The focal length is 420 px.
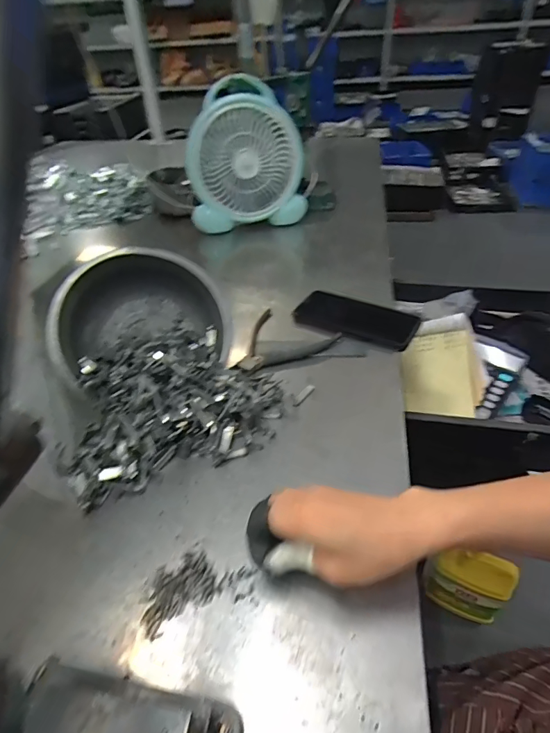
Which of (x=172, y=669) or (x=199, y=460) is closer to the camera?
(x=172, y=669)

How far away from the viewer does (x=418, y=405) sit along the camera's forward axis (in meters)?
0.64

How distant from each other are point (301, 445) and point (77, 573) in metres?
0.22

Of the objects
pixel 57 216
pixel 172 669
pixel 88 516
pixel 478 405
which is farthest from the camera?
pixel 57 216

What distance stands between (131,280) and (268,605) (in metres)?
0.36

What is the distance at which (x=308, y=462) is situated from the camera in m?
0.41

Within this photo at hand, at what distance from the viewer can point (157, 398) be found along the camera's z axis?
0.43 metres

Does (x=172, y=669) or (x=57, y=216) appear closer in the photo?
(x=172, y=669)

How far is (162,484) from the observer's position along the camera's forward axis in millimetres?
393

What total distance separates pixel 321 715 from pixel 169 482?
0.21 metres

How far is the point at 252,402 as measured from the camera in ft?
1.49

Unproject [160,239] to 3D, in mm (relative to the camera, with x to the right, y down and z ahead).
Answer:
(-247, -274, 902)

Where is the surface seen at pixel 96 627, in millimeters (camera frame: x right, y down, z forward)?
(-129, 188, 303)

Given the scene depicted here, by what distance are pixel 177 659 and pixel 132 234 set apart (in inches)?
32.09

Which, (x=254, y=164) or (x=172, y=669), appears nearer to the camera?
(x=172, y=669)

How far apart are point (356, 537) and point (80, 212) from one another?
941 mm

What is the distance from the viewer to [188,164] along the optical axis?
78.6 centimetres

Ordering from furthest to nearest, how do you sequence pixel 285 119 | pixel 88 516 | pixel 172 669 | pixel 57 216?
pixel 57 216 → pixel 285 119 → pixel 88 516 → pixel 172 669

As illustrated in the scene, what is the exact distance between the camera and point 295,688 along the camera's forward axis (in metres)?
0.27

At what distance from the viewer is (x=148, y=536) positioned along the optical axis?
1.175ft

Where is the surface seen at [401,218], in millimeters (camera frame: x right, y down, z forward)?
(783, -917, 2611)

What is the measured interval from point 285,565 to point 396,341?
1.039 feet

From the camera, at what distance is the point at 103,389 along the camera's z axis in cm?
43.3
